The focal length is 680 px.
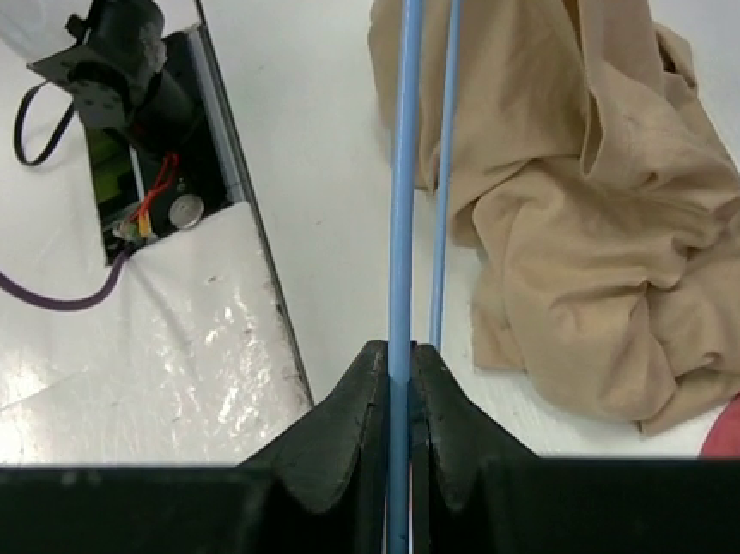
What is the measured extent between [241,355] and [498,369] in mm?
182

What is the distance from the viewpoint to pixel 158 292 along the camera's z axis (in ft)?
1.726

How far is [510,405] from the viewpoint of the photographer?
41.7 cm

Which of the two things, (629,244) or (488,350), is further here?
(488,350)

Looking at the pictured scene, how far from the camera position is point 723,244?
1.268 ft

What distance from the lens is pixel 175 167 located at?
555 mm

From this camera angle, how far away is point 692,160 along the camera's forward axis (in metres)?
0.338

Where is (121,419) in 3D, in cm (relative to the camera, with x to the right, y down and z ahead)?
(-17.9, 10.3, 49.8)

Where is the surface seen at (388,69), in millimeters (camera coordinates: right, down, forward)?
(12, -130, 419)

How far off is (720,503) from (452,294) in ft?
1.386

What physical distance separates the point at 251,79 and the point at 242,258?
166 mm

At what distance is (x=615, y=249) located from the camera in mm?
358

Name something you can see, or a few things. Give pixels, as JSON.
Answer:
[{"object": "light-blue hanger", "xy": [404, 110]}]

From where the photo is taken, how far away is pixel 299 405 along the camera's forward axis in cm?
45.9

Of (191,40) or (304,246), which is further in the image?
(191,40)

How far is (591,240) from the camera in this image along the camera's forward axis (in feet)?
1.185

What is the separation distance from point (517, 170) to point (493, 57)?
0.064 metres

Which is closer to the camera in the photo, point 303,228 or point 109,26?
point 109,26
